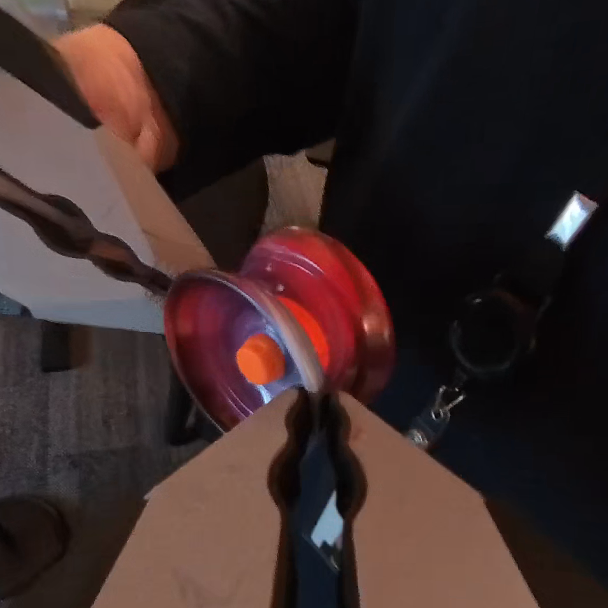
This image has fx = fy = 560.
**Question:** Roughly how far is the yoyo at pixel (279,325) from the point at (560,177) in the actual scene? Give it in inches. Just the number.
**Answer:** 4.8

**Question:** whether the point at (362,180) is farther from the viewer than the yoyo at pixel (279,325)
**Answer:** yes

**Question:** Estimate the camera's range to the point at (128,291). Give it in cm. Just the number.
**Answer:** 16.9

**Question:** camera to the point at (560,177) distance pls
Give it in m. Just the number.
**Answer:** 0.201

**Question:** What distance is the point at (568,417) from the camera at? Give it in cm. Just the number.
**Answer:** 20.0

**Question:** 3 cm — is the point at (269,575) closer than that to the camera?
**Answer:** no

